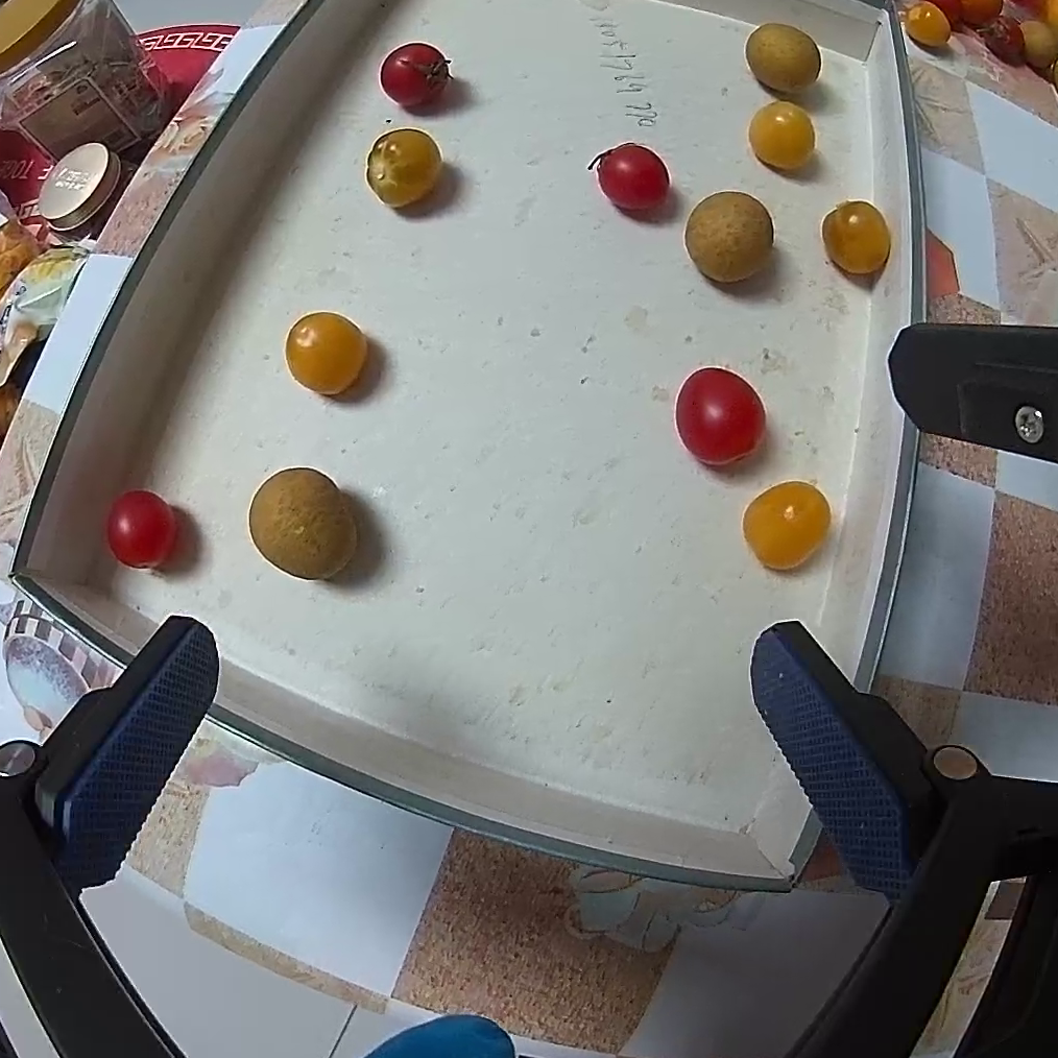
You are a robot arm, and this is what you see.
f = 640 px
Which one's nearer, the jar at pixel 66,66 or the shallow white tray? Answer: the shallow white tray
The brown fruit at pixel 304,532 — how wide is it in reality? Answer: 1.1 inches
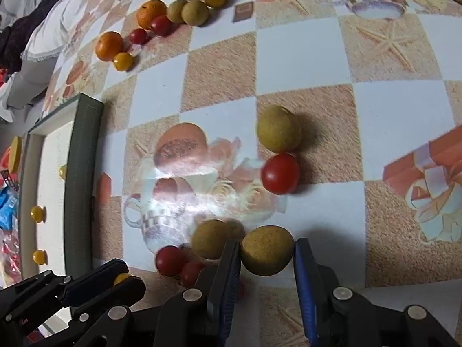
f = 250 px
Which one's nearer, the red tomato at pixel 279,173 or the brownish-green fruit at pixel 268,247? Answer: the brownish-green fruit
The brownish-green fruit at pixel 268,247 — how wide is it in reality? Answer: 1.0 inches
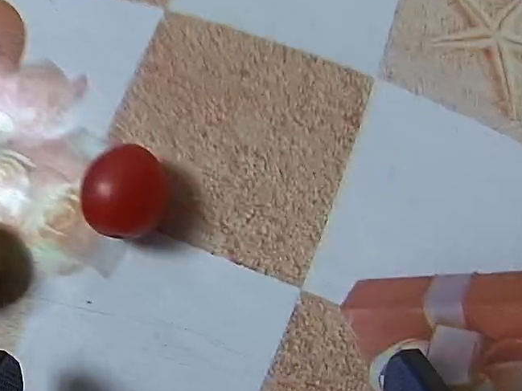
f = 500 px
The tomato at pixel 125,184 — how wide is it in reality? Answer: 0.8 inches
